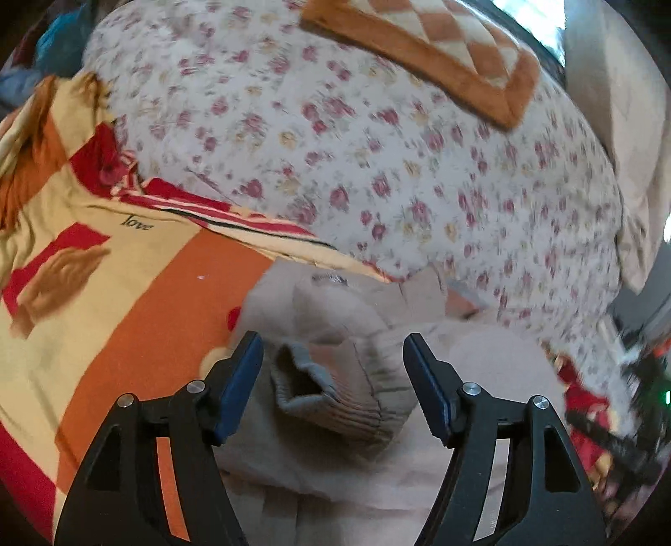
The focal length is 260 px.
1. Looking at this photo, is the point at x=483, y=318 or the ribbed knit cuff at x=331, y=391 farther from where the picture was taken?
point at x=483, y=318
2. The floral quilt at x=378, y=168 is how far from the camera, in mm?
324
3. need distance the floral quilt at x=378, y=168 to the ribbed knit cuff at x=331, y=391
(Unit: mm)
296
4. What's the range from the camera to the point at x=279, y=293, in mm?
222
